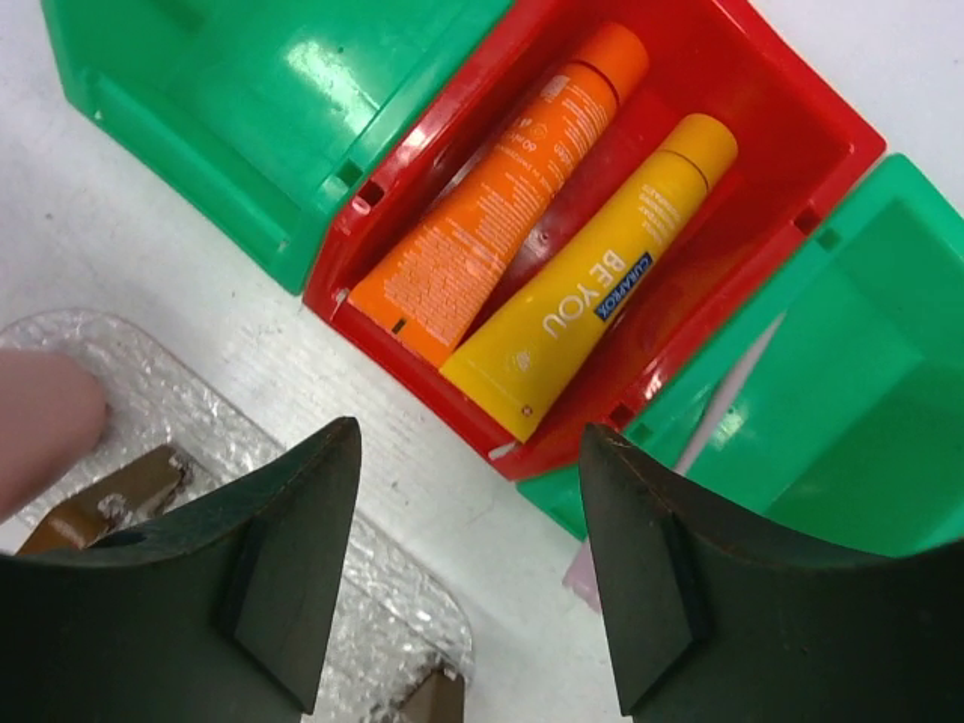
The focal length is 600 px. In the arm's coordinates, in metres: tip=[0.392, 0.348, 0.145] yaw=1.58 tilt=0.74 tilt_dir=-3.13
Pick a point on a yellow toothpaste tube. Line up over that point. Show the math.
Yellow toothpaste tube: pixel (514, 368)
Spot straight below the gripper: (471, 378)
Gap right in the picture ≈ 0.017 m
Gap up in the picture ≈ 0.004 m
Picture right, in the arm's axes = (cos(yaw), sin(yaw)) = (cos(1.58), sin(1.58)) = (-0.009, 1.000)
Picture up, in the arm's axes = (-sin(yaw), cos(yaw)) = (-1.000, -0.009)
Move = gap right × picture right + gap up × picture up = 0.017 × (-0.009, 1.000) + 0.004 × (-1.000, -0.009) = (-0.004, 0.017) m
New position = tip + move = (0.392, 0.348) + (-0.004, 0.017) = (0.388, 0.365) m
Distance to move = √((-0.004)² + 0.017²) = 0.017 m
Lined up before the move (within 0.02 m)? 0.017 < 0.02, so yes
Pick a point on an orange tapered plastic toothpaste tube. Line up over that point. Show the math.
Orange tapered plastic toothpaste tube: pixel (427, 292)
Spot straight below the gripper: (471, 378)
Gap right in the picture ≈ -0.017 m
Gap up in the picture ≈ 0.034 m
Picture right, in the arm's axes = (cos(yaw), sin(yaw)) = (cos(1.58), sin(1.58)) = (-0.009, 1.000)
Picture up, in the arm's axes = (-sin(yaw), cos(yaw)) = (-1.000, -0.009)
Move = gap right × picture right + gap up × picture up = -0.017 × (-0.009, 1.000) + 0.034 × (-1.000, -0.009) = (-0.034, -0.017) m
New position = tip + move = (0.392, 0.348) + (-0.034, -0.017) = (0.358, 0.331) m
Distance to move = √((-0.034)² + (-0.017)²) = 0.038 m
Lined up before the move (within 0.02 m)? 0.038 ≥ 0.02, so no
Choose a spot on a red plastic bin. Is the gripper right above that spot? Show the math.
Red plastic bin: pixel (725, 67)
Spot straight below the gripper: (471, 378)
Gap right in the picture ≈ 0.087 m
Gap up in the picture ≈ 0.112 m
Picture right, in the arm's axes = (cos(yaw), sin(yaw)) = (cos(1.58), sin(1.58)) = (-0.009, 1.000)
Picture up, in the arm's axes = (-sin(yaw), cos(yaw)) = (-1.000, -0.009)
Move = gap right × picture right + gap up × picture up = 0.087 × (-0.009, 1.000) + 0.112 × (-1.000, -0.009) = (-0.113, 0.086) m
New position = tip + move = (0.392, 0.348) + (-0.113, 0.086) = (0.279, 0.434) m
Distance to move = √((-0.113)² + 0.086²) = 0.142 m
Lined up (within 0.02 m)? 0.142 ≥ 0.02, so no
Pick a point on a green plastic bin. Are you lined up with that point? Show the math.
Green plastic bin: pixel (262, 106)
Spot straight below the gripper: (471, 378)
Gap right in the picture ≈ -0.093 m
Gap up in the picture ≈ 0.116 m
Picture right, in the arm's axes = (cos(yaw), sin(yaw)) = (cos(1.58), sin(1.58)) = (-0.009, 1.000)
Picture up, in the arm's axes = (-sin(yaw), cos(yaw)) = (-1.000, -0.009)
Move = gap right × picture right + gap up × picture up = -0.093 × (-0.009, 1.000) + 0.116 × (-1.000, -0.009) = (-0.115, -0.094) m
New position = tip + move = (0.392, 0.348) + (-0.115, -0.094) = (0.277, 0.254) m
Distance to move = √((-0.115)² + (-0.094)²) = 0.149 m
Lined up (within 0.02 m)? 0.149 ≥ 0.02, so no
